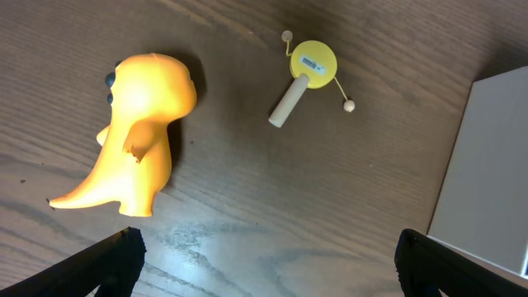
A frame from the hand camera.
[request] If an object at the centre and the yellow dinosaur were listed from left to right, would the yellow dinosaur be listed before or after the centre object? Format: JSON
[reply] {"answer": "before"}
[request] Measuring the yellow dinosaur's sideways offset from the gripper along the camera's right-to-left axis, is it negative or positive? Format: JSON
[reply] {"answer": "positive"}
